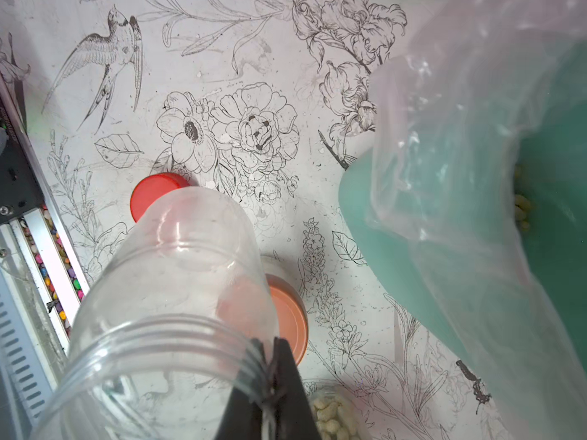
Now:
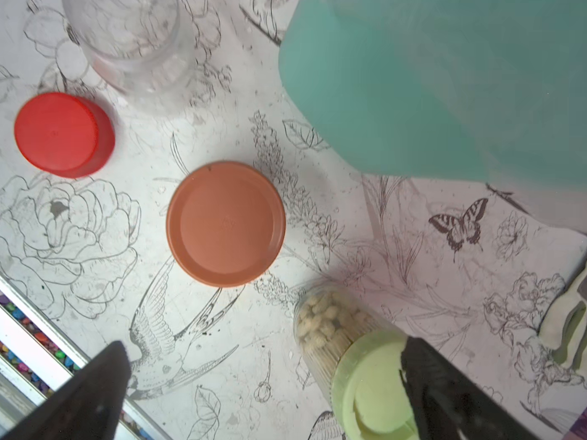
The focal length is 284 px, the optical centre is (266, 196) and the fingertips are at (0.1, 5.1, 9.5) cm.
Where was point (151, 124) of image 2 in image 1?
[224, 207]
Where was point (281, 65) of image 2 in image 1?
[341, 189]
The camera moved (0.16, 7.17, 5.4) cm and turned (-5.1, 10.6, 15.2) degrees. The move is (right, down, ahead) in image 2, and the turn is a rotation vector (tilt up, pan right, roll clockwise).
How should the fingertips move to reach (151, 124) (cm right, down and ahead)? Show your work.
Same point in image 1: (224, 207)
Lens distortion: small, but non-square pixels can throw off triangulation
Depth ≈ 28.5 cm
Right of the camera ≈ -11.5 cm
Down from the camera ≈ -6.7 cm
From the fingertips = (right, down, depth) - fingertips = (-11.5, -6.7, 28.5) - (0.1, 5.1, 9.5) = (-11.6, -11.8, 19.0) cm
Would closing now pinch that exact spot? no
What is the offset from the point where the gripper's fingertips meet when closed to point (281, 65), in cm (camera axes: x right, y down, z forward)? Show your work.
Same point in image 1: (341, 189)
Lens distortion: small, but non-square pixels can throw off triangulation
Depth ≈ 28.7 cm
Right of the camera ≈ 1.6 cm
Down from the camera ≈ -12.3 cm
From the fingertips = (right, down, depth) - fingertips = (1.6, -12.3, 28.7) - (0.1, 5.1, 9.5) = (1.5, -17.4, 19.2) cm
Would closing now pinch that exact spot? no
